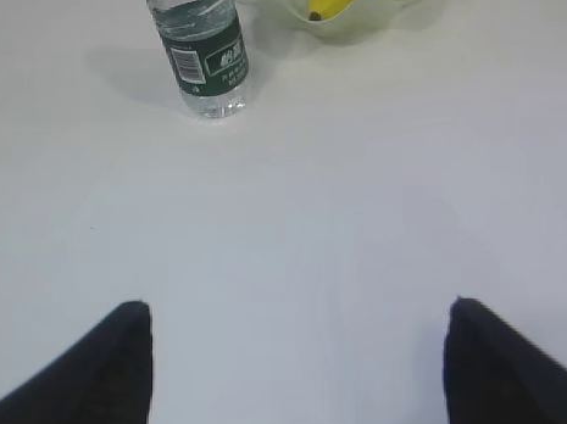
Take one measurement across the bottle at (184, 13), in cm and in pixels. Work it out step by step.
True size ~ 5.5 cm
Edges: (155, 22), (233, 0)
Apparent size = sqrt((233 - 155)**2 + (22 - 0)**2) = 81 px
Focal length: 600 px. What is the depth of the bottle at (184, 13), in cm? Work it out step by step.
Distance = focal length * true size / apparent size = 600 * 5.5 / 81 = 40.7 cm
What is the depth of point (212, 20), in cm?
41.2
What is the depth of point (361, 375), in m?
0.338
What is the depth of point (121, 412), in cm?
10.0
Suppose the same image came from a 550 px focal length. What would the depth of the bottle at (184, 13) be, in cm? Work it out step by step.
Distance = focal length * true size / apparent size = 550 * 5.5 / 81 = 37.3 cm
